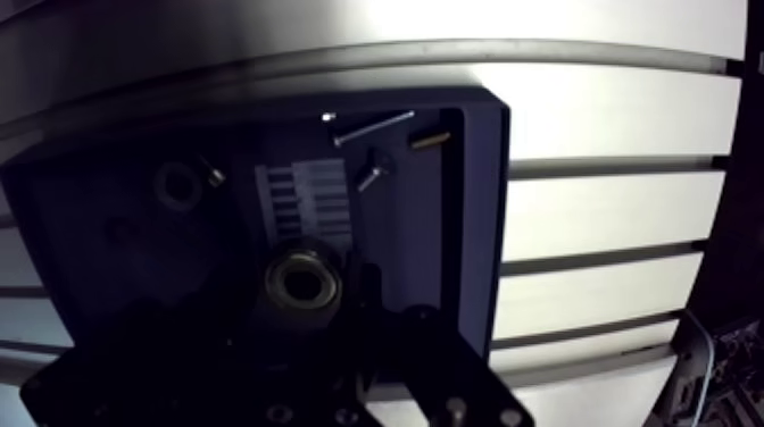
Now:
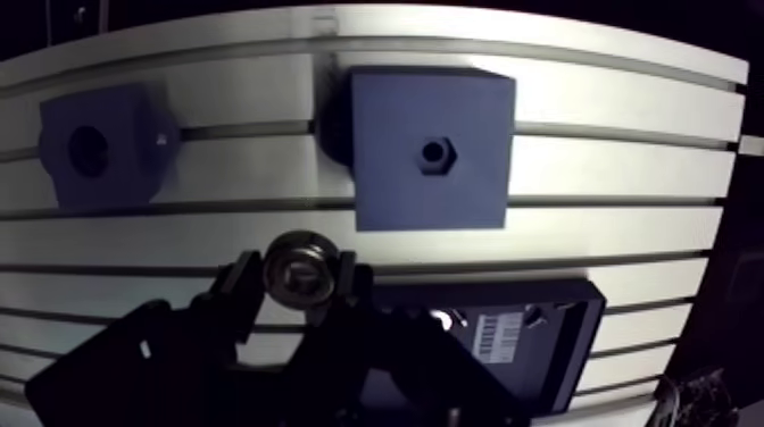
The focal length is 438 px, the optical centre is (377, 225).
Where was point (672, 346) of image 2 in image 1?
[697, 257]
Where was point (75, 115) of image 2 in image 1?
out of view
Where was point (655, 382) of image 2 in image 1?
[672, 323]
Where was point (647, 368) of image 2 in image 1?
[655, 297]
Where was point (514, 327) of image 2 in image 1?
[333, 191]
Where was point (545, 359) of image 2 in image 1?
[427, 266]
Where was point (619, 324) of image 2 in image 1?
[582, 200]
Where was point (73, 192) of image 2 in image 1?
out of view
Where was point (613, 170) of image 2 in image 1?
out of view
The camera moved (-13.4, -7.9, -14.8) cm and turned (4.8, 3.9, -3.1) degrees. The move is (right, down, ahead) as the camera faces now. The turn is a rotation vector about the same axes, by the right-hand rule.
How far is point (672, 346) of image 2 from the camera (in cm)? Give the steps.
Match in image 1: (697, 257)
Lens distortion: too large to triangulate
Estimated depth ≈ 35.6 cm
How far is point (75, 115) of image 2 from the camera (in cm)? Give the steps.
Match in image 1: out of view, so can't triangulate
Estimated depth ≈ 21.9 cm
